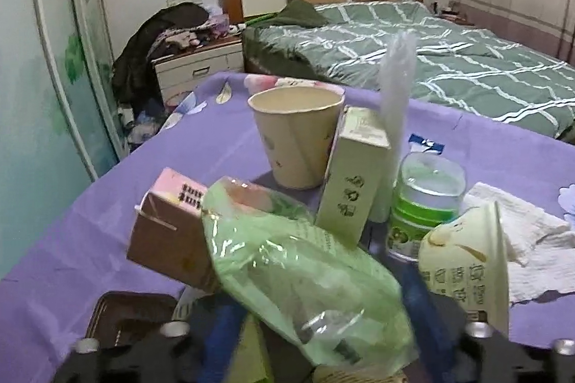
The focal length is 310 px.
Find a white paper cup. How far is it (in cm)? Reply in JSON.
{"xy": [296, 120], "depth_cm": 25.6}
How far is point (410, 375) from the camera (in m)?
0.17
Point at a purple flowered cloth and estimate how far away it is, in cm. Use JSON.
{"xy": [83, 244], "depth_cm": 23.9}
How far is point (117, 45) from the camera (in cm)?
170.0
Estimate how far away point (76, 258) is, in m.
0.23
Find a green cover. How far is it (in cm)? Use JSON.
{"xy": [469, 69], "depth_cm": 115.9}
